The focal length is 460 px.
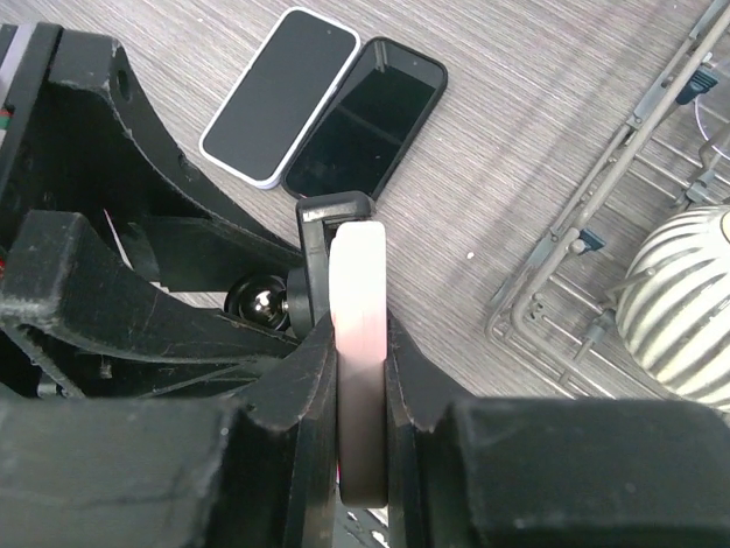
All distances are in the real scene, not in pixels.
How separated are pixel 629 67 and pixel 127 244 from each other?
0.376 m

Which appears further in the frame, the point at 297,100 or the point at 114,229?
the point at 297,100

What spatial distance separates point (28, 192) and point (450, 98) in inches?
12.68

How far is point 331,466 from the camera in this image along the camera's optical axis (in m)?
0.102

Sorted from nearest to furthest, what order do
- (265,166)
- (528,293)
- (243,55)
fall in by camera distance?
(528,293), (265,166), (243,55)

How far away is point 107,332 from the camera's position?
9.8 centimetres

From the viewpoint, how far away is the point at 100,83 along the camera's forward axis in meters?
0.103

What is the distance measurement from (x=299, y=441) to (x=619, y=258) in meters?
0.329

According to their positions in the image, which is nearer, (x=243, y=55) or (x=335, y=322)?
(x=335, y=322)

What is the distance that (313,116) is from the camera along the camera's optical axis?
36.0 cm

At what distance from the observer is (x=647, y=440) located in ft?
0.103

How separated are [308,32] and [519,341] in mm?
296

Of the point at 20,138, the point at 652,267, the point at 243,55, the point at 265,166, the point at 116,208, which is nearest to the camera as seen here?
the point at 20,138

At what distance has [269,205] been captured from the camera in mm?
363

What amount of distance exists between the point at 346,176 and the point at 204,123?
0.444 feet

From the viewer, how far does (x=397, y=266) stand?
1.124 feet

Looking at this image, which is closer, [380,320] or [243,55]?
[380,320]

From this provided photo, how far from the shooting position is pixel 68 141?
114mm

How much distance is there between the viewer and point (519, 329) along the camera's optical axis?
16.8 cm

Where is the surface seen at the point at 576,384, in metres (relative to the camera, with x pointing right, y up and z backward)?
(0.147, -0.077, -0.313)

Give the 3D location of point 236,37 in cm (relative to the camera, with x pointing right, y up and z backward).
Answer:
(-11.1, 20.4, -39.2)

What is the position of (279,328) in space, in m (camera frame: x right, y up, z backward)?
(-0.031, -0.019, -0.164)

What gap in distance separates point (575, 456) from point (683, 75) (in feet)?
0.679
